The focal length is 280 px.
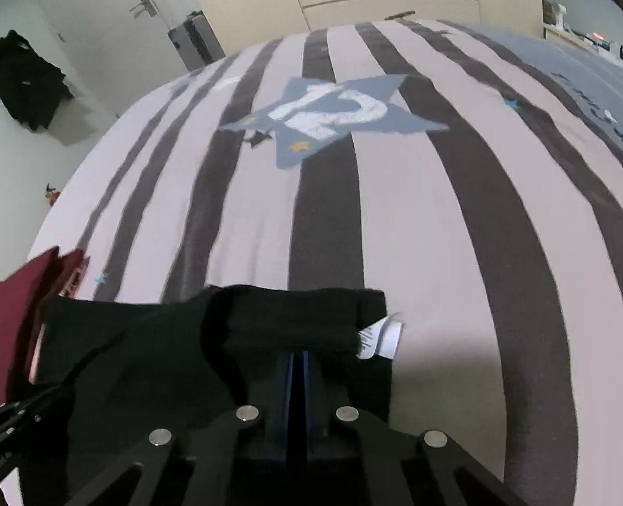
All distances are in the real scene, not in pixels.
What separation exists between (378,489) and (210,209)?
8.48 inches

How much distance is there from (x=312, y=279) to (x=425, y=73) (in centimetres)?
30.0

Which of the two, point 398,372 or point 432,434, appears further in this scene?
point 398,372

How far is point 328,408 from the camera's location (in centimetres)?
8.0

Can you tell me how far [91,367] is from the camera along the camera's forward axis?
0.15m

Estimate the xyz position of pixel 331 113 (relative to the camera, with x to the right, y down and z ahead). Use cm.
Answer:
(2.1, -13.9, 25.5)

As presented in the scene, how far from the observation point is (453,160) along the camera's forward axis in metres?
0.18

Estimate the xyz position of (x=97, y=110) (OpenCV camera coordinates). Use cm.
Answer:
(-172.4, -124.3, 161.1)

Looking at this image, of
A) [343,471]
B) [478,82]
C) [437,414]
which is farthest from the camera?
[478,82]

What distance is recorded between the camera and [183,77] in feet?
2.00

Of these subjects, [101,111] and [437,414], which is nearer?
[437,414]

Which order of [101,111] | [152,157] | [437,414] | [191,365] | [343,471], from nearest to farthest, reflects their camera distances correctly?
1. [343,471]
2. [437,414]
3. [191,365]
4. [152,157]
5. [101,111]

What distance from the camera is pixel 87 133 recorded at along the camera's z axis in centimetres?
154.8

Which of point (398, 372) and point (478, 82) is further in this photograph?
point (478, 82)

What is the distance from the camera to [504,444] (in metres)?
0.08

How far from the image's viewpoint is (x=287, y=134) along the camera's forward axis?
250 mm

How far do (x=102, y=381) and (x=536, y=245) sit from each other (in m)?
0.30

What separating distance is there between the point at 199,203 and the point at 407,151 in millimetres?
174

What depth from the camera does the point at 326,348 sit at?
12.1cm

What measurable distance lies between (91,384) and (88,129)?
2389 mm

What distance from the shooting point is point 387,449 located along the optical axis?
61 millimetres

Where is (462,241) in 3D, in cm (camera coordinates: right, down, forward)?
(8.5, -0.8, 14.3)

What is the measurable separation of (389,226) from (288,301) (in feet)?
0.24
